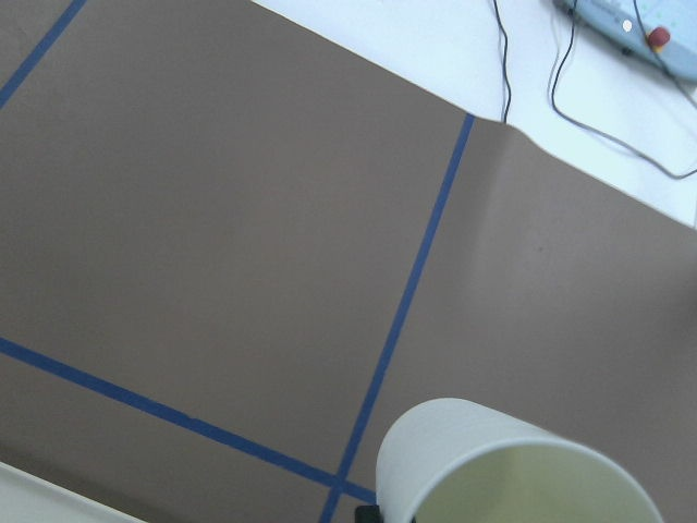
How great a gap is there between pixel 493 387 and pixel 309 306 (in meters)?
0.189

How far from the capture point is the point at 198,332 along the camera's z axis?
0.422 metres

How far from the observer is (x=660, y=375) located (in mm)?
528

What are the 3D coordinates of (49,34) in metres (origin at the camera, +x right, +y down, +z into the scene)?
(-0.276, -0.212, 0.464)

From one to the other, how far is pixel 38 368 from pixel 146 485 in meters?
0.121

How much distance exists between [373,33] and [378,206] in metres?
0.323

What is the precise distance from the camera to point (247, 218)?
46.2 cm

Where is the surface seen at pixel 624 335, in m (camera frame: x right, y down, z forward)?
(0.289, 0.074, 0.530)

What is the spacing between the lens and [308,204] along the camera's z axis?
48.1 cm

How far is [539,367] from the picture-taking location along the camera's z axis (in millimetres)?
494

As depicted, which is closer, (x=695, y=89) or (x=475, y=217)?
(x=475, y=217)

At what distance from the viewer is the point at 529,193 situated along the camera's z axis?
0.549m

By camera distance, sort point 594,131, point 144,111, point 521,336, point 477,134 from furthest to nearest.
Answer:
point 594,131
point 477,134
point 521,336
point 144,111

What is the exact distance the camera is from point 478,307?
0.496 meters

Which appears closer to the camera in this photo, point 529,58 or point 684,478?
point 684,478

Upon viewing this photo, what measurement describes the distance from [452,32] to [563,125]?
21.0 centimetres

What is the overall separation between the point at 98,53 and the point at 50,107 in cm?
7.0

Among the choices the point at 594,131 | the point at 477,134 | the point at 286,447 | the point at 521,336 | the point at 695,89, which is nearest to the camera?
the point at 286,447

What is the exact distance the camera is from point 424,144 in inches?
21.01

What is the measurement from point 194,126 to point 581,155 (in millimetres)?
540

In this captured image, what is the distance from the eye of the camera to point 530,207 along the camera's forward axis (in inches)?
21.44

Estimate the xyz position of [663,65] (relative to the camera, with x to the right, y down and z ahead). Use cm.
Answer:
(49.0, -30.9, 78.3)

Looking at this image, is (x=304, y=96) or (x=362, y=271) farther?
(x=304, y=96)
